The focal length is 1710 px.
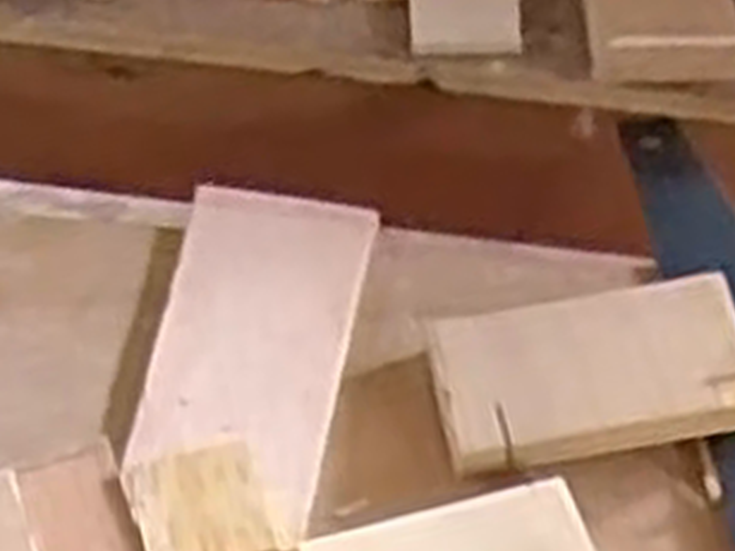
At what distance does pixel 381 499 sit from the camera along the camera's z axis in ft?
2.393

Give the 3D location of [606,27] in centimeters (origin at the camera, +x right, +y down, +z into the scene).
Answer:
(11.3, -11.9, 85.0)

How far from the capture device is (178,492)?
674 millimetres

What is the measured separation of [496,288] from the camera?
78.3cm

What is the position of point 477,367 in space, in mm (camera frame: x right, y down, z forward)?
(46, 39, 740)

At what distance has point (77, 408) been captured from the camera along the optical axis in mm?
749

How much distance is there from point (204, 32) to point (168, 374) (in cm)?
20.2

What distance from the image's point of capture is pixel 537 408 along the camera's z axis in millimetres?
728

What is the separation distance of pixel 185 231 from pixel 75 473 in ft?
0.494

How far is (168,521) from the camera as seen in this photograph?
66.7 cm

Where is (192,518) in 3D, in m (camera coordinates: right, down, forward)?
(-0.068, 0.095, 0.666)

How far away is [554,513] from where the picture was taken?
70.6 centimetres

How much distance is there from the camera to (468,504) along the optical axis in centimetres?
71.0

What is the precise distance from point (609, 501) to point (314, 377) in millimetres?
135

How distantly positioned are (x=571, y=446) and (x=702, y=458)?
0.184 feet

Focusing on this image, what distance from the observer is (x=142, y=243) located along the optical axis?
0.795 metres
